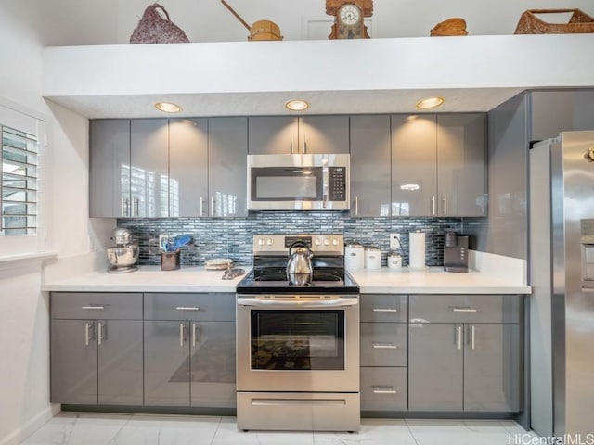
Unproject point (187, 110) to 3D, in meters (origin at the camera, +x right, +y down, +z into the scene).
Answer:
(-0.79, -0.81, 2.12)

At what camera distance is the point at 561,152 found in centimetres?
157

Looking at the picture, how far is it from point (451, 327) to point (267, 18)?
261 centimetres

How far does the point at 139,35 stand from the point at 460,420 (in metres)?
3.21

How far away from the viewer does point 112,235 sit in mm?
2543

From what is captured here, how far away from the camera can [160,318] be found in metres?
1.86

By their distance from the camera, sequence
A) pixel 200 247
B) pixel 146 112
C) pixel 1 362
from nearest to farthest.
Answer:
pixel 1 362, pixel 146 112, pixel 200 247

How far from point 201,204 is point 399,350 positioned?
1.72 meters

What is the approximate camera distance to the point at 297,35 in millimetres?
2307

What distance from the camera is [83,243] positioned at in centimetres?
222

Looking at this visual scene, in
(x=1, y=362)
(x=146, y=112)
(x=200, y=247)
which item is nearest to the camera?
(x=1, y=362)

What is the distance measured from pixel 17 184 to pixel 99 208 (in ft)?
2.00

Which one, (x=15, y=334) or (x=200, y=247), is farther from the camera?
(x=200, y=247)

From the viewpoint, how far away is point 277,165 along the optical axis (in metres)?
2.14

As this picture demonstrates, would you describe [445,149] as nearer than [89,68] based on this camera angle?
No

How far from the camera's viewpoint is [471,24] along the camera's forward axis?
228cm

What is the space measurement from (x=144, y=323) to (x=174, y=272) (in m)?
0.52

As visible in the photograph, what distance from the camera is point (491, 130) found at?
2.12m

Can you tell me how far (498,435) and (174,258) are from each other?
8.19 ft

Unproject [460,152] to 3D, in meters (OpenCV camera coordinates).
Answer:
(1.22, -0.52, 2.18)

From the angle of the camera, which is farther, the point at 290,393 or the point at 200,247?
the point at 200,247

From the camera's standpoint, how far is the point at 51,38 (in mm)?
1906

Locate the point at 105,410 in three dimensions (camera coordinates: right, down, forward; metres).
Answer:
(-1.28, 1.26, 1.96)
